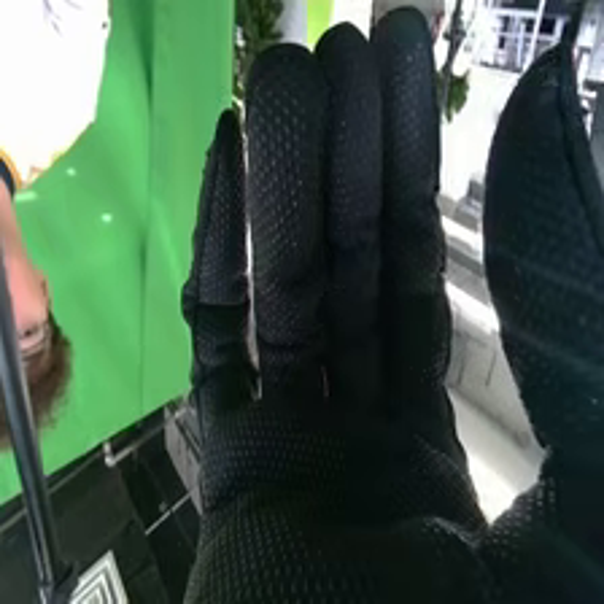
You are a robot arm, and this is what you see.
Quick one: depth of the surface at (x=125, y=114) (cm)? 99.4 cm from the camera.
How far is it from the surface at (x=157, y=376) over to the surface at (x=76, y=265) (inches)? About 16.1 in.
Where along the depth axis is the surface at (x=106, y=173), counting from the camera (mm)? It's 1011 mm away.
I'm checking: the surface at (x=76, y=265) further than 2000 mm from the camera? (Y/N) N
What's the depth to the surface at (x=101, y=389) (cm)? Around 118.3 cm.
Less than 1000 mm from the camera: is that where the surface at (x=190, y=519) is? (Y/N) N
